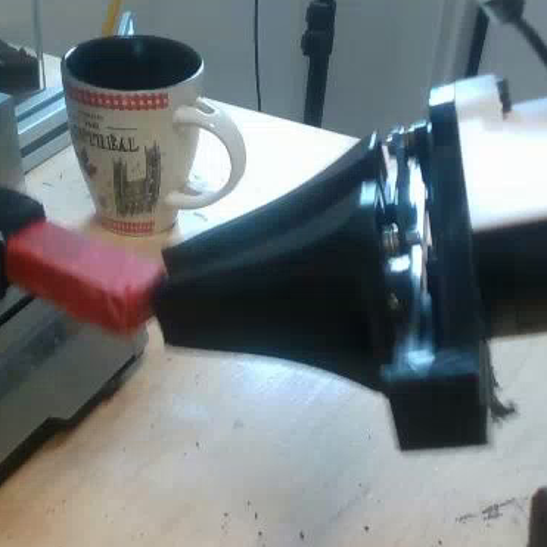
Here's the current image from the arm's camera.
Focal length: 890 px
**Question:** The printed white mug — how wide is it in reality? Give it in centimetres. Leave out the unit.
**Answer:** 8.6

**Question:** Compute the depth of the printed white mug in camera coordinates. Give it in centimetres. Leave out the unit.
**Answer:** 49.1

